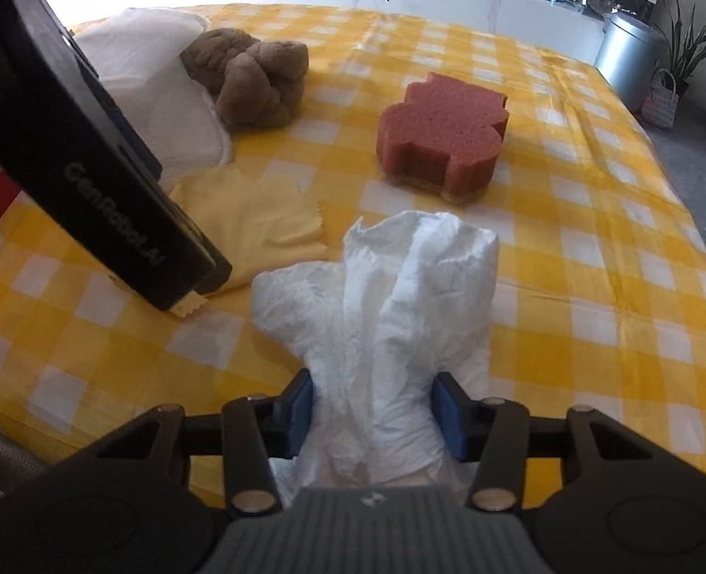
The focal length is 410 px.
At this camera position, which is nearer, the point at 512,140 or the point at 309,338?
the point at 309,338

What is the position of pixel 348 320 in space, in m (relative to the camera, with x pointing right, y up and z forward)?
(-0.001, -0.011, 0.131)

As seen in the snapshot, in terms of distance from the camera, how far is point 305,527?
2.05 inches

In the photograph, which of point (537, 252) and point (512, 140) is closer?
point (537, 252)

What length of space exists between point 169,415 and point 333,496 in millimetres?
46

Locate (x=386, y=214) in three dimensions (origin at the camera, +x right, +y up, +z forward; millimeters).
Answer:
(18, 40, 224)

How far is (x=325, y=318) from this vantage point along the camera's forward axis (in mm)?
134

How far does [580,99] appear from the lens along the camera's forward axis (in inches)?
13.76

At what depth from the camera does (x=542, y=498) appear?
0.132m

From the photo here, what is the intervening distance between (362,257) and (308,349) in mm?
38

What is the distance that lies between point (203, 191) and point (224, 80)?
0.284 ft

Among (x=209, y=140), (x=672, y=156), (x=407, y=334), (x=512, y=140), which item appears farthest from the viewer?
(x=672, y=156)

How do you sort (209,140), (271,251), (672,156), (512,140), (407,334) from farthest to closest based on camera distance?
(672,156) → (512,140) → (209,140) → (271,251) → (407,334)

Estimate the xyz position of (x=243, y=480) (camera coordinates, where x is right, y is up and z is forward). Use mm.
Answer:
(-19, -33, 63)

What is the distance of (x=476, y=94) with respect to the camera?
0.261 m

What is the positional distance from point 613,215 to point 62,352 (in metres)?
0.342

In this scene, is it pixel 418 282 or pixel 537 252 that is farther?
pixel 537 252

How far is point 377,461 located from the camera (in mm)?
110

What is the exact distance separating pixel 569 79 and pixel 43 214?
52.4 cm

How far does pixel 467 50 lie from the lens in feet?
1.294

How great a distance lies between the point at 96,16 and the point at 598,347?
2.424m

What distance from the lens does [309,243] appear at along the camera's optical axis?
0.665 ft

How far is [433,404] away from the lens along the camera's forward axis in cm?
11.9
